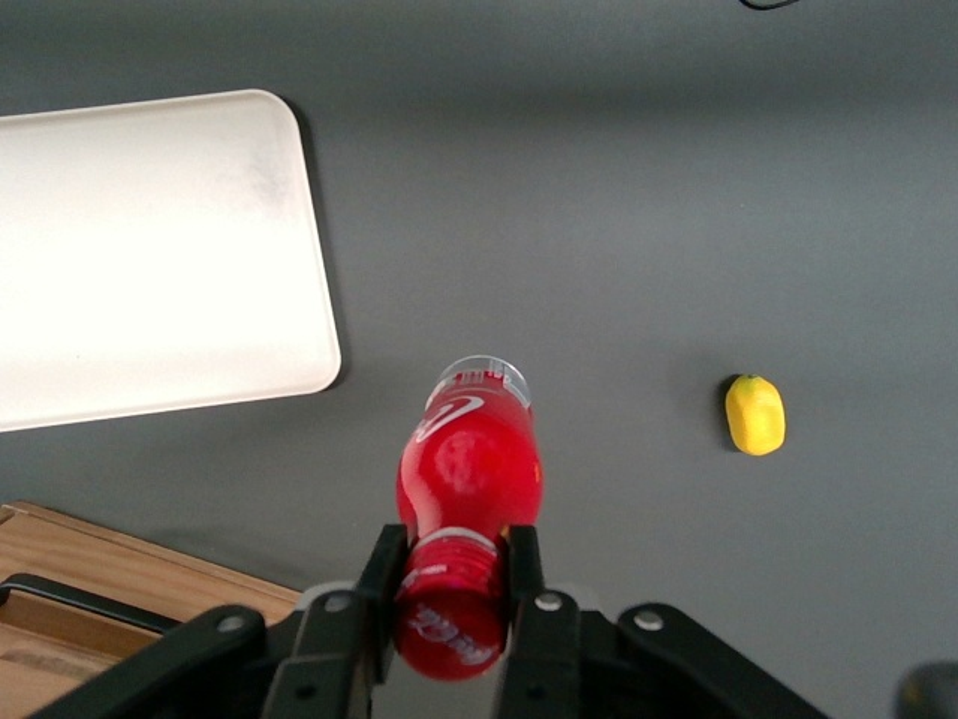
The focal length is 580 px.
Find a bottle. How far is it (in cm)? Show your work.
Position in the image: (467, 457)
Endpoints: (399, 516), (535, 519)
Size in the image = √((535 − 399)² + (519 − 516)²) = 136 px
Physical size ≈ 4.2 cm
Depth = focal length × physical size ÷ size in the image = 580 × 4.2 ÷ 136 = 17.9 cm
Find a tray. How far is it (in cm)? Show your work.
Position in the image: (151, 270)
Endpoints: (135, 103), (173, 410)
Size in the image = √((173 − 135)² + (410 − 103)²) = 309 px
Physical size ≈ 27.0 cm
Depth = focal length × physical size ÷ size in the image = 580 × 27.0 ÷ 309 = 50.7 cm
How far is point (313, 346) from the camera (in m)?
0.537
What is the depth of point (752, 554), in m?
0.629
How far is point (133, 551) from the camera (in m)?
0.558
